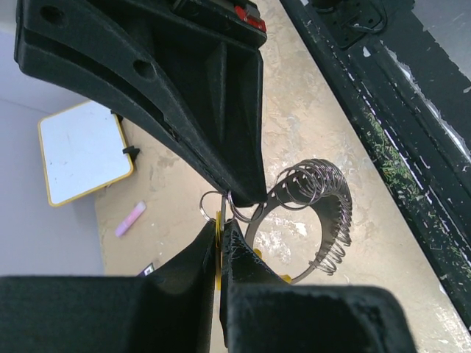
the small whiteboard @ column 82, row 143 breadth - 21.1 centimeters
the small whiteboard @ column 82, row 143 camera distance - 74.5 centimeters
